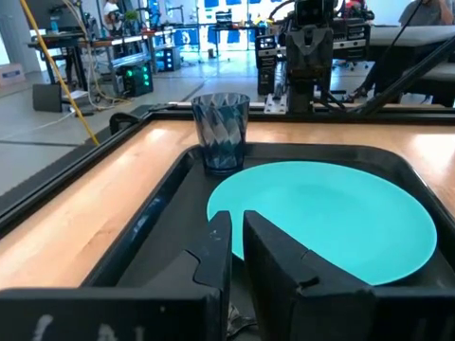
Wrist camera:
<question>Ignoring left-right and up-down, how far ahead of the fingers along the approach axis is the dark cup at (221, 109)?</question>
<answer>36.3 cm</answer>
<question>Ignoring left-right and up-down, how far ahead of the fingers along the approach axis is the plate at (343, 211)?</question>
<answer>25.0 cm</answer>
<question>how much to nudge the hand left or right for the plate at (343, 211)</question>
<answer>right 15.5 cm</answer>
